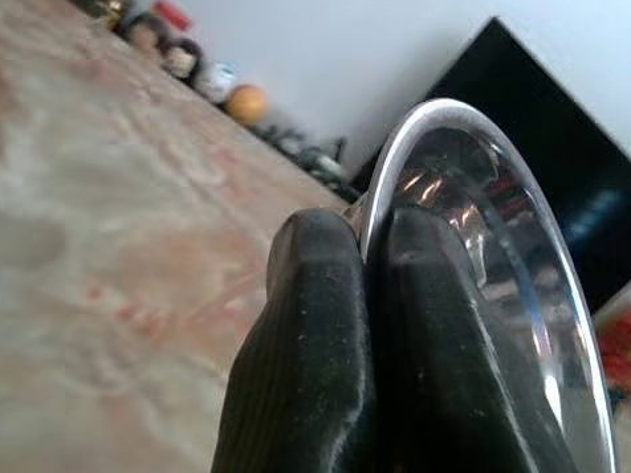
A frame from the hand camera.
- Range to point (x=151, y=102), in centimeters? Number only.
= 68.7
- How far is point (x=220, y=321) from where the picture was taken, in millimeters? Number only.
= 410
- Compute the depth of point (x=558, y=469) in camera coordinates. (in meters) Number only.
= 0.058
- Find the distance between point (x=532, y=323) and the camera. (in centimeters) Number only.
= 20.0
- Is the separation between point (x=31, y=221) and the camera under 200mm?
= No
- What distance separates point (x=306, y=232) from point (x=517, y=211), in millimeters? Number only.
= 132
